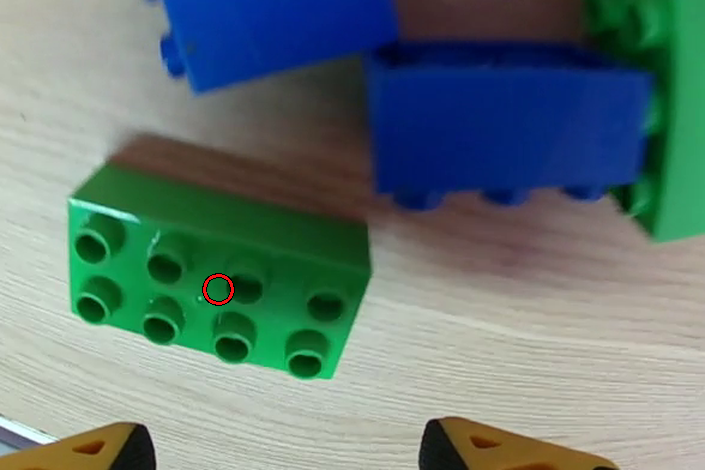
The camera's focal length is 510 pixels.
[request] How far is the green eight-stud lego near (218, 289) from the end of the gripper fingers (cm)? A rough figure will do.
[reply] 4 cm, roughly.
